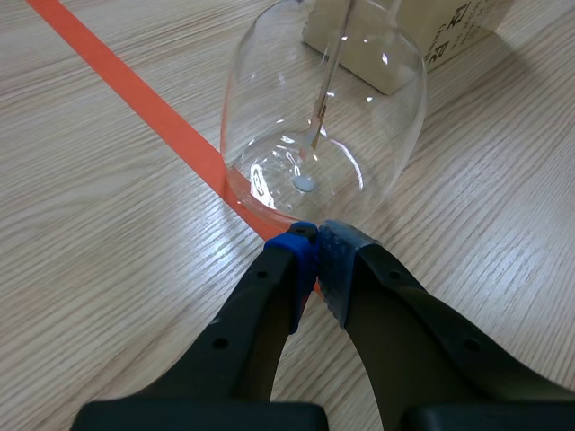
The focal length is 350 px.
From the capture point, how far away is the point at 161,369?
14.7 centimetres

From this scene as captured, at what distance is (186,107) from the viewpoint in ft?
0.743

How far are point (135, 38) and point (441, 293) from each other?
0.268 meters

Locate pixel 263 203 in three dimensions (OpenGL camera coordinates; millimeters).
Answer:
(-15, 11, -193)

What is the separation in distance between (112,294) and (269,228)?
8.1 centimetres

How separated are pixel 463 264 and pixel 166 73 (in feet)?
0.736

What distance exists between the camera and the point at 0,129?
199mm

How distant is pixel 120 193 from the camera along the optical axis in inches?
7.40

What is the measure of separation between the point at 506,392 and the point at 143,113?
22.6cm

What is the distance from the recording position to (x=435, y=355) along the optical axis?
7.5 cm

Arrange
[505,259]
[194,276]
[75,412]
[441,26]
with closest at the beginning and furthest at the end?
[75,412]
[194,276]
[505,259]
[441,26]

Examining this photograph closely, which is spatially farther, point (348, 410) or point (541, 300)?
point (541, 300)

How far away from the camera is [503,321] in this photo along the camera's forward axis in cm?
17.9

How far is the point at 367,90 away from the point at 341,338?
0.181m

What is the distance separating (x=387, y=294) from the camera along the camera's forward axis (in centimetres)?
9.5

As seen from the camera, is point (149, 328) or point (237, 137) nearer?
point (149, 328)

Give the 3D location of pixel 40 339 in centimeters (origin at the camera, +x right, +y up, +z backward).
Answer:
(-10.5, -4.9, -14.7)

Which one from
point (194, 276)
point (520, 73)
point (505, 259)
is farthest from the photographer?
point (520, 73)

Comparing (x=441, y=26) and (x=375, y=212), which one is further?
(x=441, y=26)

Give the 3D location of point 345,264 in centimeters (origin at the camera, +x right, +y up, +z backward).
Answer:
(1.9, -1.4, -11.9)

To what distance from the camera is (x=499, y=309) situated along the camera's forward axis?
182 mm

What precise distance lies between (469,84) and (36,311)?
0.320 metres

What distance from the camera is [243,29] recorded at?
0.278 meters
